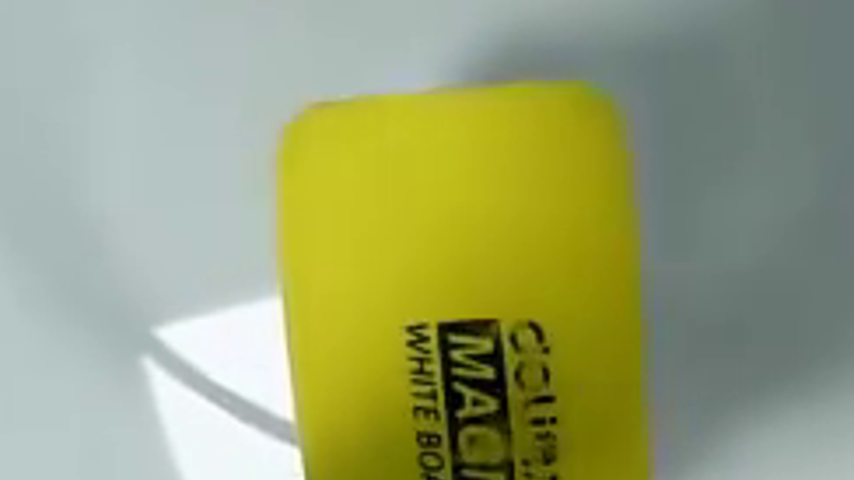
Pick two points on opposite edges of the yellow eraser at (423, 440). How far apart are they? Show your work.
Real size ≈ 4.6 cm
Endpoints: (303, 448), (646, 427)
Size in the image = √((646 − 303)² + (448 − 427)²) = 344 px
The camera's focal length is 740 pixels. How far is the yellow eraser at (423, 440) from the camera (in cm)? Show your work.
Depth = focal length × real size ÷ size in the image = 740 × 4.6 ÷ 344 = 9.9 cm
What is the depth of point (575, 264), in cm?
9.7
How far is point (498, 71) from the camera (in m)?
0.167
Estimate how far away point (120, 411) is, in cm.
17.3
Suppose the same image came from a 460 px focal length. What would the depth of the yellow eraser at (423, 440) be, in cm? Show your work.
Depth = focal length × real size ÷ size in the image = 460 × 4.6 ÷ 344 = 6.2 cm
